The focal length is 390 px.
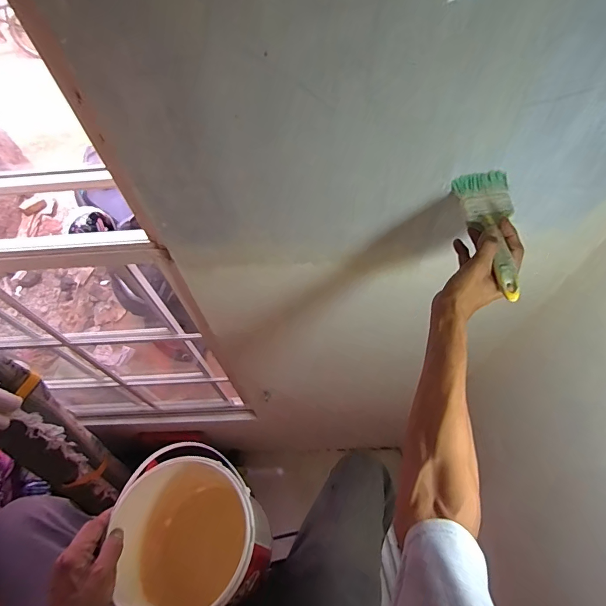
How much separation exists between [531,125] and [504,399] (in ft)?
2.114

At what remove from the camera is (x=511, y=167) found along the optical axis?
0.550m

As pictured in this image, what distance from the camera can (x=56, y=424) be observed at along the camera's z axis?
49.45 inches

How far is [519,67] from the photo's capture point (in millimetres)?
432

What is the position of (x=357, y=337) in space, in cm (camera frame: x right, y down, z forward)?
(16.2, 10.7, 116.8)

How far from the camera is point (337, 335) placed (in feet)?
3.882

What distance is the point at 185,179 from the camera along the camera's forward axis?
54.2cm

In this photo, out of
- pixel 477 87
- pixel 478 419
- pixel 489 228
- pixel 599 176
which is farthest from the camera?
pixel 478 419

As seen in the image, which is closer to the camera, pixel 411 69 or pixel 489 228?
pixel 411 69

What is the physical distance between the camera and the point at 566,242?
29.94 inches

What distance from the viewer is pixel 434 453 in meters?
0.405

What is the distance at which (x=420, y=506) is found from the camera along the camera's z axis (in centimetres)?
37.7

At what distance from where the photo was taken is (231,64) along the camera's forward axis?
1.363 feet

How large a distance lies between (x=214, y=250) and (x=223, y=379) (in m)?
0.753

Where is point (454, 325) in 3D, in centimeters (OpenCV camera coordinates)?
(18.4, 2.8, 47.6)

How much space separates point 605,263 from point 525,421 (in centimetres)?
38.2

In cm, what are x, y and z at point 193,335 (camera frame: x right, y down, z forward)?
(-29.3, 8.8, 102.5)

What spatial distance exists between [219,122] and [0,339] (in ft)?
3.313

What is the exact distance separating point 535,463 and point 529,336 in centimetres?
27.6

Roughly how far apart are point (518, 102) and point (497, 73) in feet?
0.180

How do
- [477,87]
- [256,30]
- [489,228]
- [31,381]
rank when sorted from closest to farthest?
1. [256,30]
2. [477,87]
3. [489,228]
4. [31,381]

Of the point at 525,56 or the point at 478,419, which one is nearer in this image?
the point at 525,56

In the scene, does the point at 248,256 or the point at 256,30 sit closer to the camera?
the point at 256,30
